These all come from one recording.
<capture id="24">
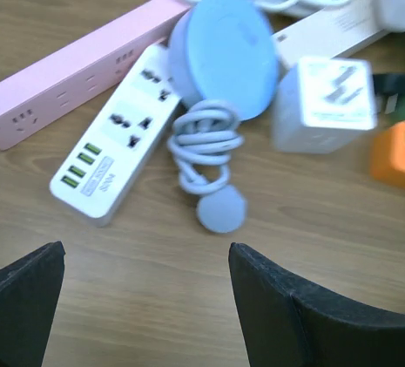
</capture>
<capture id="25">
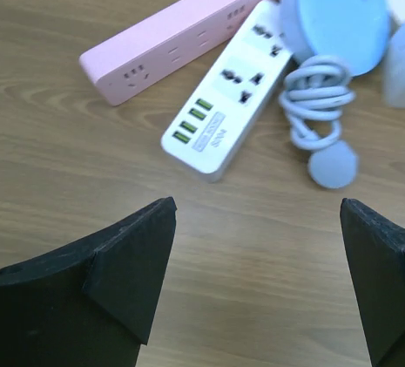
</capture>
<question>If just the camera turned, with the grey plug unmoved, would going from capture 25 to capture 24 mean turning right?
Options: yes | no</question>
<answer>yes</answer>
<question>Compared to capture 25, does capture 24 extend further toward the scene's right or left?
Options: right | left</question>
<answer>right</answer>
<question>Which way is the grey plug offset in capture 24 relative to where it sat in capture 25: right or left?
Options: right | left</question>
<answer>left</answer>
